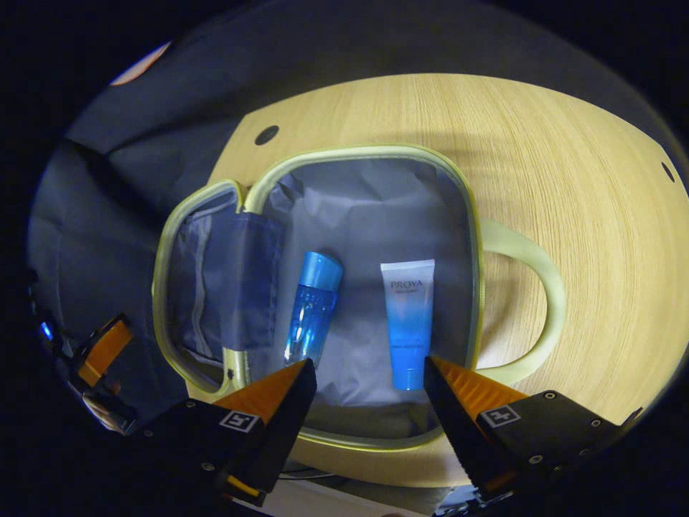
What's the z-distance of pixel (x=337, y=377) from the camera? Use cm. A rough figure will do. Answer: 21 centimetres
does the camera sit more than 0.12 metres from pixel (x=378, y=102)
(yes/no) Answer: Yes
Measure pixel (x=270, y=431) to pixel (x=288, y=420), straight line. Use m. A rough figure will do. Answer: 0.02 metres
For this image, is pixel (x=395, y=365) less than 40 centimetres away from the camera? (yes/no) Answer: Yes
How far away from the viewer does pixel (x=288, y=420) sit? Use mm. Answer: 85 millimetres
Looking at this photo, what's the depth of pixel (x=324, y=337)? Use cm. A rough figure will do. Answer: 22 centimetres
